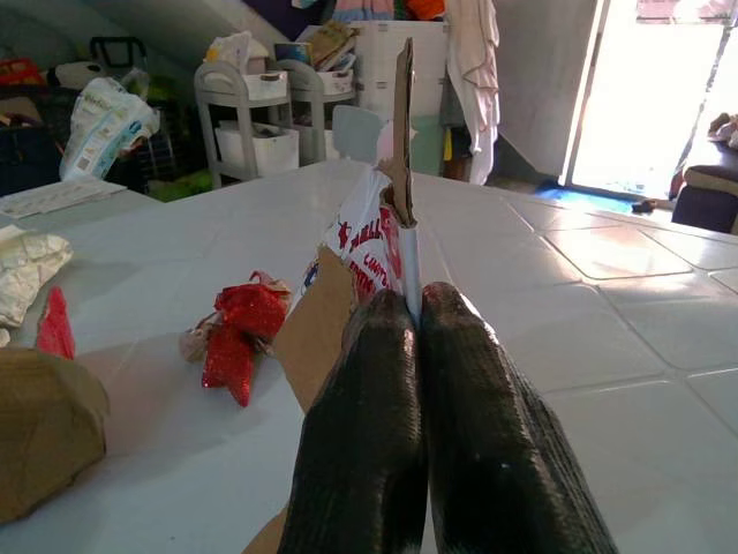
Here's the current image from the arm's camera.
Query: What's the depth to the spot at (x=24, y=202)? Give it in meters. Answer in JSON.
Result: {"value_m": 1.310}
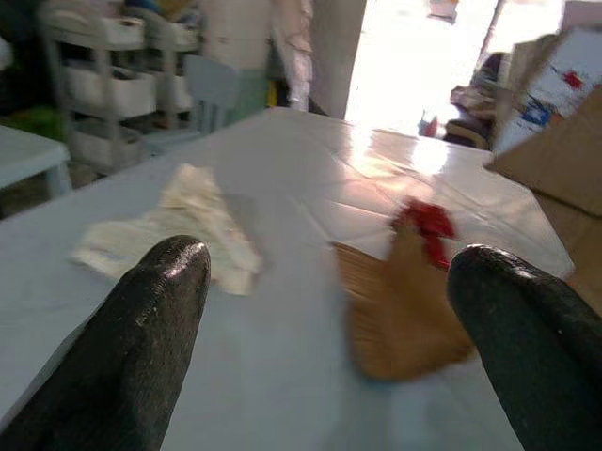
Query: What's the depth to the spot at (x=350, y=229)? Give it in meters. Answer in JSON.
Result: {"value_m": 0.375}
